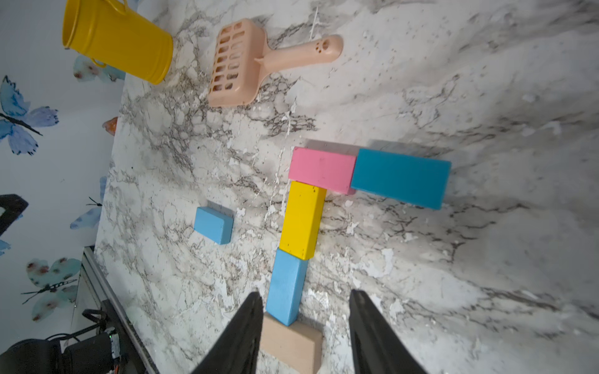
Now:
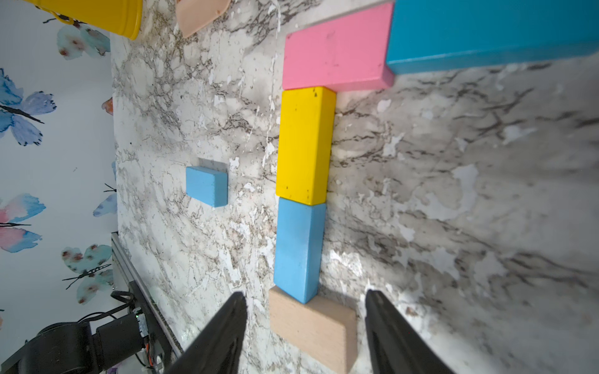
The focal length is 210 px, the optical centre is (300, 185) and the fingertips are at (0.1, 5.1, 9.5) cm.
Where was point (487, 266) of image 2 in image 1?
[396, 306]
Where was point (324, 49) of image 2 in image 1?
[317, 166]
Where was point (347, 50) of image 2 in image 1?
[330, 172]
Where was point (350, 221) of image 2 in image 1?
[324, 270]
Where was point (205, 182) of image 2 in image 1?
[215, 224]
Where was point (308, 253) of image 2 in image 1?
[294, 290]
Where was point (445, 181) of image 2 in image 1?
[378, 255]
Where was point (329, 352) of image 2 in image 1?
[302, 362]
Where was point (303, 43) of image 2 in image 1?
[305, 157]
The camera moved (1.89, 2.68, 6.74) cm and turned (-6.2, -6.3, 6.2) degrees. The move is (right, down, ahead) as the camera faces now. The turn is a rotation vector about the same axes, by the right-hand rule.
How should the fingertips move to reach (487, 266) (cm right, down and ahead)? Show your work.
In image 1: (396, 306)
Lens distortion: small
With the camera's turn undone = (396, 306) rotated by (6.2, 6.3, -6.2) degrees = (431, 272)
Shift in x = 431 - 487 = -56 px
Pixels from centre = 431 - 300 = 131 px
Depth = (focal length * move right - pixels from centre * move ahead) / shift = (210 * 1.89 - 131 * 6.74) / (-56) = (396.9 - 882.94) / (-56) = -486.04 / (-56) = 8.7 cm
Right of the camera: about 7.7 cm
Down from the camera: about 3.1 cm
From the fingertips = (right, down, depth) - fingertips = (7.7, 3.1, 8.7) - (0.1, 5.1, 9.5) = (7.6, -2.0, -0.8) cm
Would closing now pinch that exact spot? no
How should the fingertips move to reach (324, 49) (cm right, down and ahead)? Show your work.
In image 1: (317, 166)
Lens distortion: small
With the camera's turn undone = (317, 166) rotated by (6.2, 6.3, -6.2) degrees = (338, 139)
Shift in y = 139 - 49 = 90 px
Pixels from centre = 139 - 185 = -46 px
Depth = (focal length * move down - pixels from centre * move ahead) / shift = (210 * 2.68 - (-46) * 6.74) / 90 = (562.8 - (-310.04)) / 90 = 872.84 / 90 = 9.7 cm
Right of the camera: about 1.1 cm
Down from the camera: about -5.9 cm
From the fingertips = (right, down, depth) - fingertips = (1.1, -5.9, 9.7) - (0.1, 5.1, 9.5) = (1.0, -11.0, 0.2) cm
Would closing now pinch that exact spot? no
